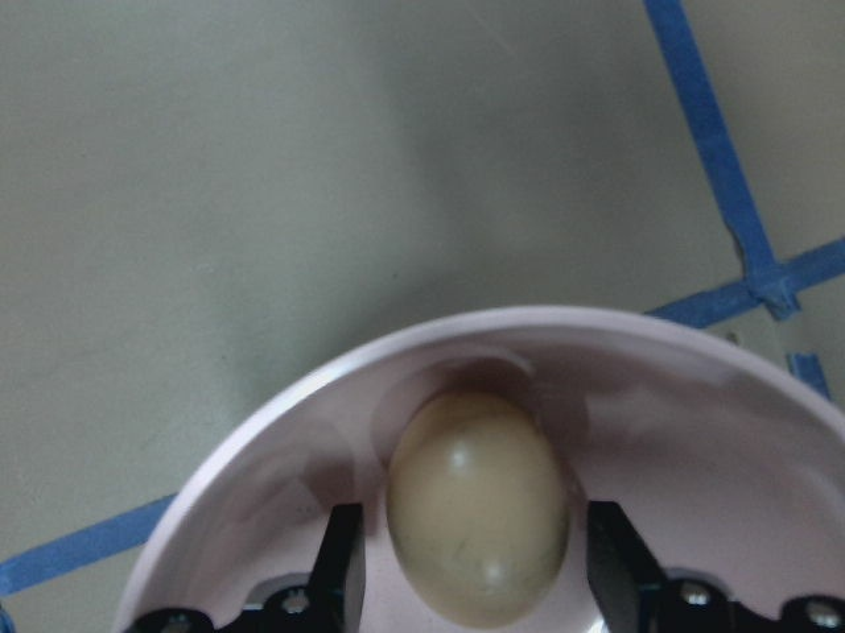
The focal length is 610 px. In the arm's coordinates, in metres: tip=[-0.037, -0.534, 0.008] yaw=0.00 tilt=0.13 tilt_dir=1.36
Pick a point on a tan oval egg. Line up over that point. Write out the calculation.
Tan oval egg: at (477, 513)
Where the gripper would land: (473, 538)
Gap right in the picture: about -0.001 m
Gap up in the picture: about 0.013 m
Picture right, in the arm's axes = (cos(yaw), sin(yaw)) = (cos(0.00), sin(0.00)) = (1.000, 0.000)
Picture up, in the arm's axes = (-sin(yaw), cos(yaw)) = (0.000, 1.000)
Move = gap right * picture right + gap up * picture up = -0.001 * (1.000, 0.000) + 0.013 * (0.000, 1.000) = (-0.001, 0.013) m
Target = tip + move = (-0.037, -0.534) + (-0.001, 0.013) = (-0.038, -0.521) m
Length of the move = sqrt((-0.001)^2 + 0.013^2) = 0.013 m
Lined up already (within 0.02 m)? 0.013 < 0.02, so yes
